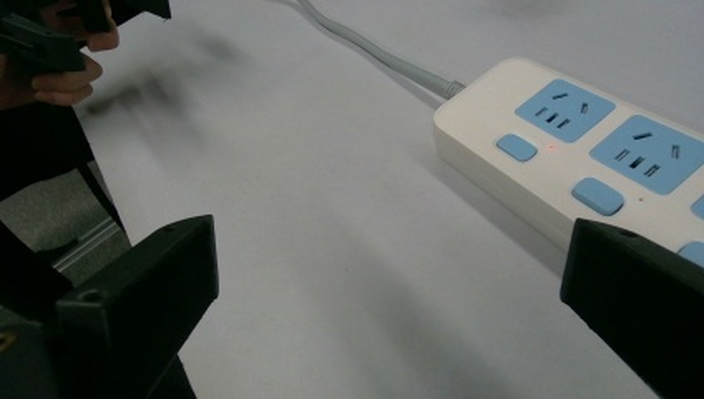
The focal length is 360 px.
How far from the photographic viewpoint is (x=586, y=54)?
0.234m

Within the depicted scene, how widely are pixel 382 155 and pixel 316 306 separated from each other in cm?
10.3

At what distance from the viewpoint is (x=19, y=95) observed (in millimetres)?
309

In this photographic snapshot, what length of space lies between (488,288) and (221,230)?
16.6cm

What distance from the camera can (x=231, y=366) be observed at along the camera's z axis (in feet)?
0.608

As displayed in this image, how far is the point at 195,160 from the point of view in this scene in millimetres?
283

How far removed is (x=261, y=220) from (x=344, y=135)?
0.082m

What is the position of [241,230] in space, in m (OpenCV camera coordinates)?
(-0.071, 0.020, 0.233)

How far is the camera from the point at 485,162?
0.588ft

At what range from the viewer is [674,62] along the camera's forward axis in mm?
212

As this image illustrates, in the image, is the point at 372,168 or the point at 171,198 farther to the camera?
the point at 171,198

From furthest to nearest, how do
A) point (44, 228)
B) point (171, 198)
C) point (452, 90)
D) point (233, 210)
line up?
point (44, 228) → point (171, 198) → point (233, 210) → point (452, 90)

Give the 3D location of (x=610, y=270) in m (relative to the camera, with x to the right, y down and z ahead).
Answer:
(0.055, 0.015, 0.077)

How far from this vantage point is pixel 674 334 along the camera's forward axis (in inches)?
2.53

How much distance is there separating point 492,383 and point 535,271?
0.179ft

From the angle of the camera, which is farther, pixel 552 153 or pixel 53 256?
pixel 53 256

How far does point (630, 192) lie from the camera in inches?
5.88

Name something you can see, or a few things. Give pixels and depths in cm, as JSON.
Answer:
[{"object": "strip", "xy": [583, 158], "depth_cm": 16.4}]
